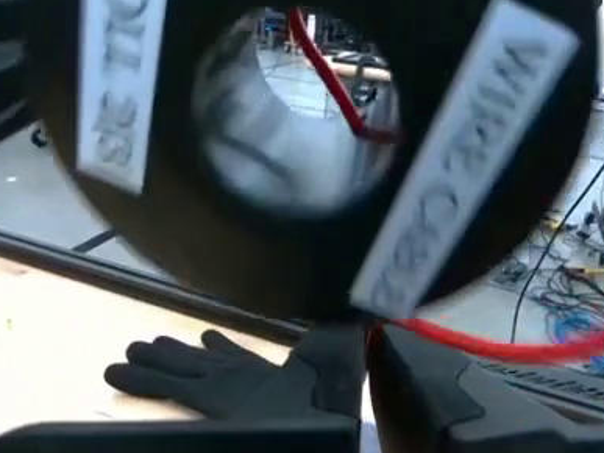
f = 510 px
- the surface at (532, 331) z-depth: 177.9 centimeters
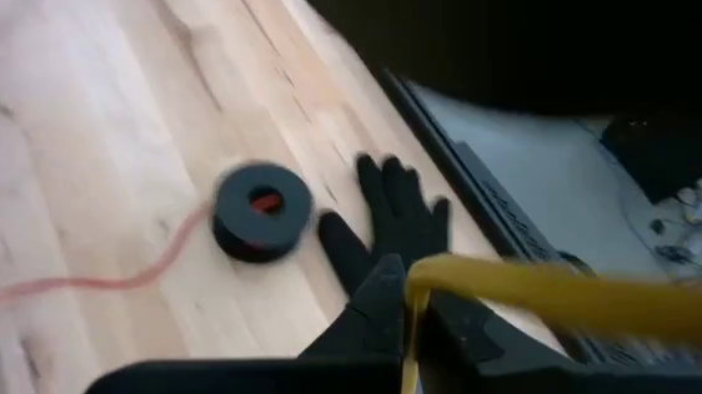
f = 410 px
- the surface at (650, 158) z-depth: 198.0 centimeters
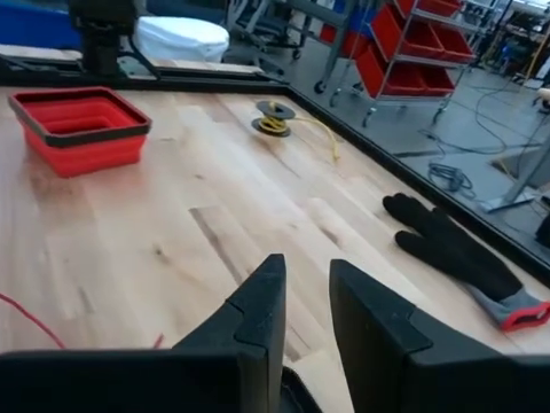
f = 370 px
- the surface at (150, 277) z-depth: 31.1 centimeters
